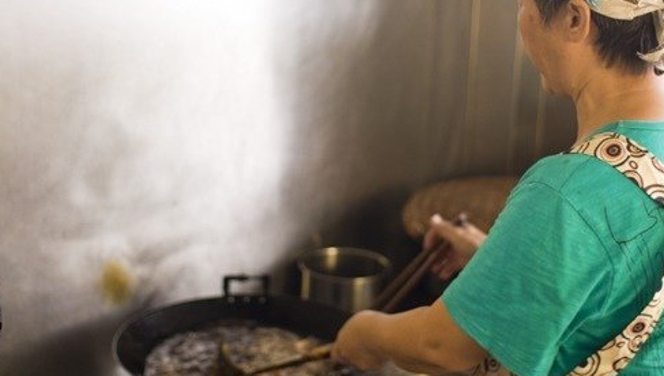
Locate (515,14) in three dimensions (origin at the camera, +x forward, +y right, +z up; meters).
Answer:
(2.50, 0.52, 0.50)

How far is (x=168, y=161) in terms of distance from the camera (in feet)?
6.53

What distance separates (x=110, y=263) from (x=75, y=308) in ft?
0.40

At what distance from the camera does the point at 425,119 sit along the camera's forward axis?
2.69 metres

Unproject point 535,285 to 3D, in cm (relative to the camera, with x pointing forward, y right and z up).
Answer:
(103, 24, -11)

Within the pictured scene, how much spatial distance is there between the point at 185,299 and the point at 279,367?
1.58 ft

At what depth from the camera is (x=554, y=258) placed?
39.9 inches

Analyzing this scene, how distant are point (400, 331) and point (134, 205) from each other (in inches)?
36.4

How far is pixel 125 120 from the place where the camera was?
1.86 m

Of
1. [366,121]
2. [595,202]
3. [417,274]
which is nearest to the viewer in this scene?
[595,202]

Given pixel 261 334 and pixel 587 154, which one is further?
pixel 261 334

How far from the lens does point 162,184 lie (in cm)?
200

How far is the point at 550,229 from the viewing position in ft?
3.32

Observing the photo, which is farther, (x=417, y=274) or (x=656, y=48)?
(x=417, y=274)

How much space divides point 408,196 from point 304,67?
0.64 m

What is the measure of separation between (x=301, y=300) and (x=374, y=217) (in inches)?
25.7

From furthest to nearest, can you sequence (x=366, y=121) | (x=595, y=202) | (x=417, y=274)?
(x=366, y=121) → (x=417, y=274) → (x=595, y=202)

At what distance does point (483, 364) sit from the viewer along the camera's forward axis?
131 cm

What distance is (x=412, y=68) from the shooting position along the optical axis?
2.61 m

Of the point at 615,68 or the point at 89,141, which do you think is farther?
the point at 89,141

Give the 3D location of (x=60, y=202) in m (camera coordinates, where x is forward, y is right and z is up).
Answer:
(1.78, -0.56, -0.03)

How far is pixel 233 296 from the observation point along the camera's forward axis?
2077mm

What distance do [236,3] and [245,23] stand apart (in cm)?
6
